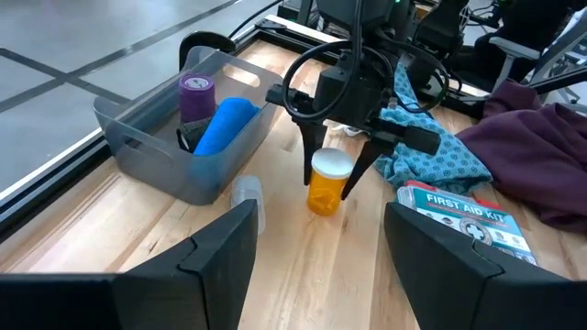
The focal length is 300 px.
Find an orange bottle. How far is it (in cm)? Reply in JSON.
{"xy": [326, 183], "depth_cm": 31.6}
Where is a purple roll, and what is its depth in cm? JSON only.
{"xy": [195, 94], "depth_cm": 37.8}
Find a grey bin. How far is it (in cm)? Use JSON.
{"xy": [156, 150], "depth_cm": 27.1}
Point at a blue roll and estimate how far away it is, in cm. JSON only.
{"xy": [225, 124], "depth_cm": 32.3}
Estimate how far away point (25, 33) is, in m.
1.888
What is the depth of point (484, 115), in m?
0.599
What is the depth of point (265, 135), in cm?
41.3
